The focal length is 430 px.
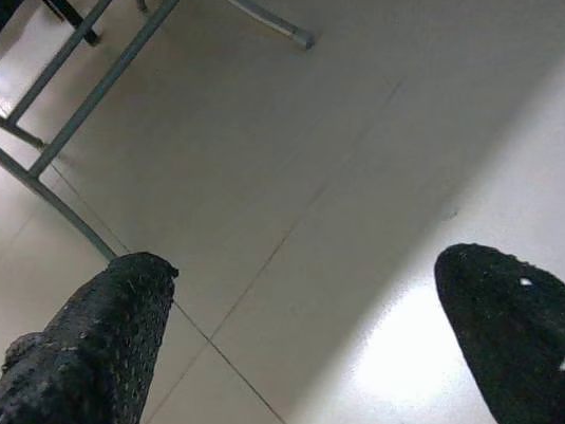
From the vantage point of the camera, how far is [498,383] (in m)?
0.078

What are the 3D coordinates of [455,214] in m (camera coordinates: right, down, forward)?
(0.203, 0.003, 0.498)

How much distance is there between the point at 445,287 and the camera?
0.314ft

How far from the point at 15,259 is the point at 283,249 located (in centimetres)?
65.9

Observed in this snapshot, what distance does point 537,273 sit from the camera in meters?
0.075

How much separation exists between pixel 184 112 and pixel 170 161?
109 millimetres

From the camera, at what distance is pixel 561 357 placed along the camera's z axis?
6.1 centimetres

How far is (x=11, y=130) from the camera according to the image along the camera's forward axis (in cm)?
94.2

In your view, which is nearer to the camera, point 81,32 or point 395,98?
point 395,98

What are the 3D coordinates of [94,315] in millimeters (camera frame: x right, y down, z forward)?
(-29, 16, 65)

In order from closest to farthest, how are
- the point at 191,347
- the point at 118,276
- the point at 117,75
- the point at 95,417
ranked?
the point at 95,417, the point at 118,276, the point at 191,347, the point at 117,75

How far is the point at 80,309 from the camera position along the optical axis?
6.8 centimetres

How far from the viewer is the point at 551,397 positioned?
0.062 m

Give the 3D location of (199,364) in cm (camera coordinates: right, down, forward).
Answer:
(-11.2, 20.5, 56.2)

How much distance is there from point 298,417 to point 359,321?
12.8 centimetres

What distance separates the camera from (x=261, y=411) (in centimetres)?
48.9

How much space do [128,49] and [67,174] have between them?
37.7 centimetres

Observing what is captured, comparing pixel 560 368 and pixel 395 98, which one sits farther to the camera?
pixel 395 98

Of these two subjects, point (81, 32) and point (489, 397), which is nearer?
point (489, 397)

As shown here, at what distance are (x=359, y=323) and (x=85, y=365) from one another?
1.542 ft

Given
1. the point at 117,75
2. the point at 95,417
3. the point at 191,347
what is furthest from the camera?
the point at 117,75

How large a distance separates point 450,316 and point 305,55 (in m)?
0.721

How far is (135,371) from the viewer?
73 mm
